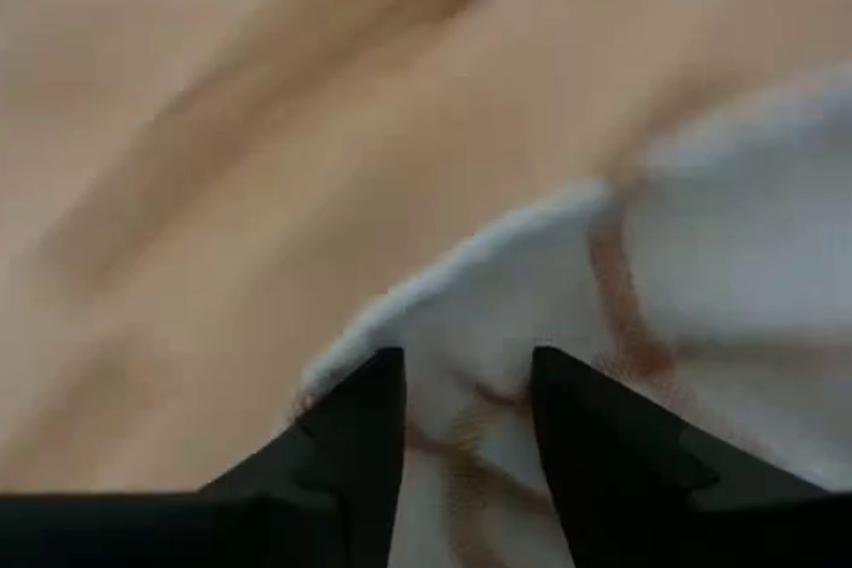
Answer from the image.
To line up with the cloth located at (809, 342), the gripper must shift right.
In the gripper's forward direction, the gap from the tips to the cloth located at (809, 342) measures 6 millimetres.
